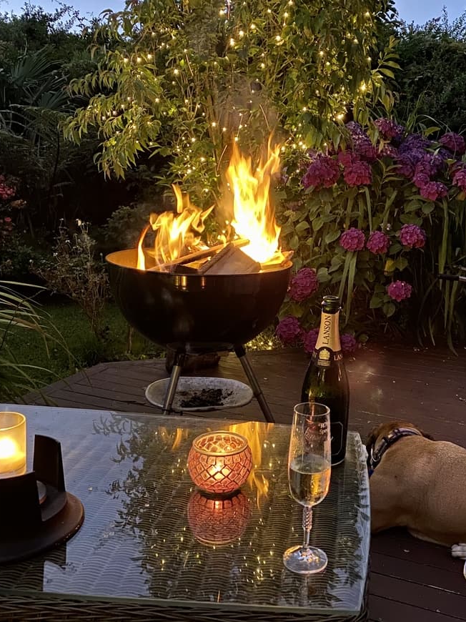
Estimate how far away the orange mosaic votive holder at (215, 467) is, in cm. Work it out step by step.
Edges: (186, 463), (252, 463)
True size: about 14.1 cm
Size in pixels = 252 - 186 = 66 px
Focal length: about 590 px
Depth = focal length * true size / size in pixels = 590 * 14.1 / 66 = 126.0 cm
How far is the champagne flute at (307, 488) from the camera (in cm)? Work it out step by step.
Edges: (310, 401), (305, 574)
True size: about 31.9 cm
Size in pixels = sqrt((310 - 305)^2 + (574 - 401)^2) = 173 px
Depth = focal length * true size / size in pixels = 590 * 31.9 / 173 = 108.8 cm
